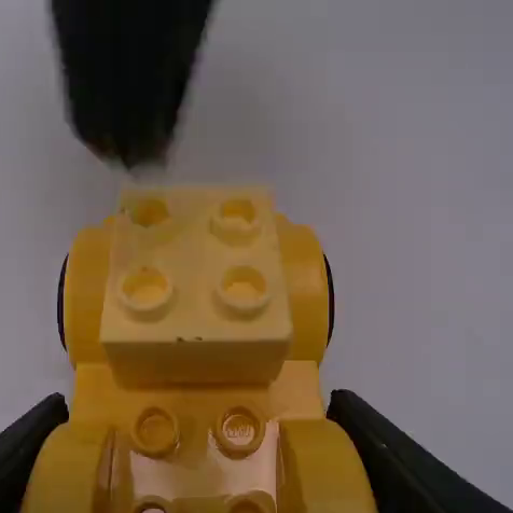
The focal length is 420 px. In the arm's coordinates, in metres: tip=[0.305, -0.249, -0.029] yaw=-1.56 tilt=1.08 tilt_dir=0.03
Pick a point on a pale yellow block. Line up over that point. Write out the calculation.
Pale yellow block: pixel (197, 307)
Going straight down, the gripper lands at: (201, 415)
Offset right in the picture ≈ 0.000 m
Offset up in the picture ≈ 0.009 m
Picture right, in the arm's axes = (cos(yaw), sin(yaw)) = (cos(-1.56), sin(-1.56)) = (0.011, -1.000)
Picture up, in the arm's axes = (-sin(yaw), cos(yaw)) = (1.000, 0.011)
Move = offset right × picture right + offset up × picture up = 0.000 × (0.011, -1.000) + 0.009 × (1.000, 0.011) = (0.009, 0.000) m
New position = tip + move = (0.305, -0.249) + (0.009, 0.000) = (0.314, -0.249) m
Length of the move = √(0.009² + 0.000²) = 0.009 m
Lined up to begin with (within 0.02 m)? 0.009 < 0.02, so yes
